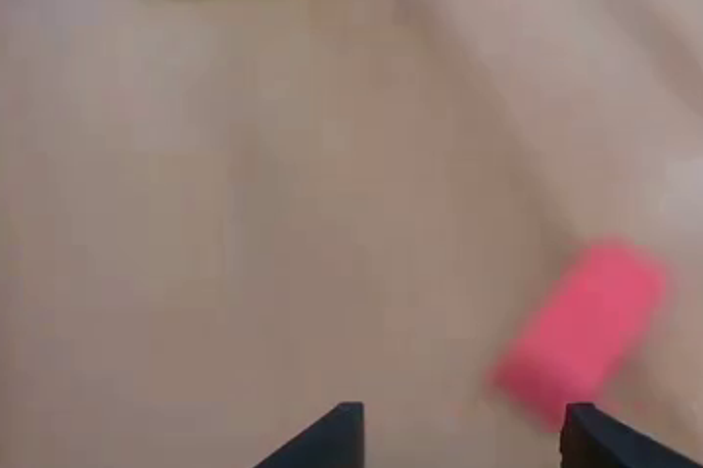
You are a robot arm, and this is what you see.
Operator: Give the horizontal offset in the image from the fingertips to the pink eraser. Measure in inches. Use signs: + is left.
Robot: -1.0
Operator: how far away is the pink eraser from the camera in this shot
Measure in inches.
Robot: 5.4
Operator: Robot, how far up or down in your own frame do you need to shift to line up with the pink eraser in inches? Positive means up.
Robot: 0.2
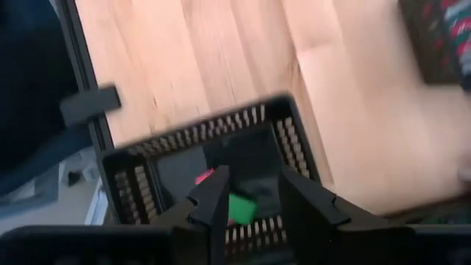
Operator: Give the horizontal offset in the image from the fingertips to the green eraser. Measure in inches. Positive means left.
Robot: 0.1
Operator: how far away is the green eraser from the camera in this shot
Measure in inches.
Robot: 8.2
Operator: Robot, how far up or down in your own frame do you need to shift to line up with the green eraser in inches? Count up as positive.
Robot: -3.1
